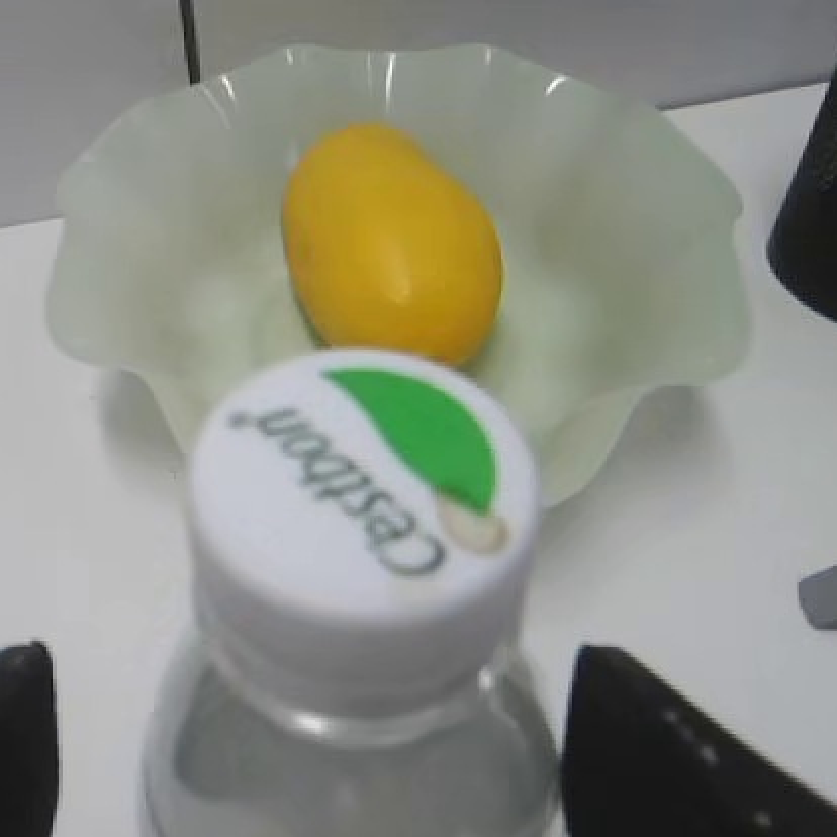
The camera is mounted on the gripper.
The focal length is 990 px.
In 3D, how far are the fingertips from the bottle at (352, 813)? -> 1.1 centimeters
